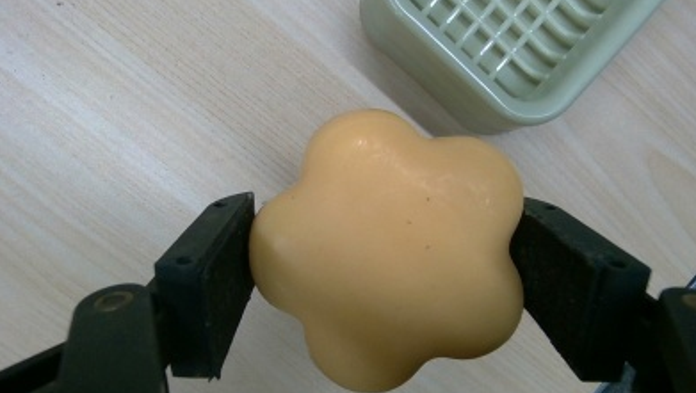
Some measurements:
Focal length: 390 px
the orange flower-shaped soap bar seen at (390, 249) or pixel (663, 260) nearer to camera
the orange flower-shaped soap bar seen at (390, 249)
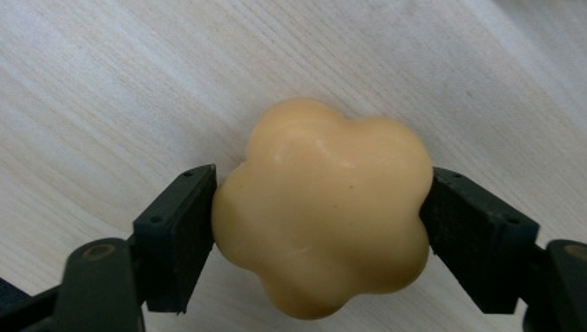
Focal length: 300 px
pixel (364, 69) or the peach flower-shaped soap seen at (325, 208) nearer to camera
the peach flower-shaped soap seen at (325, 208)
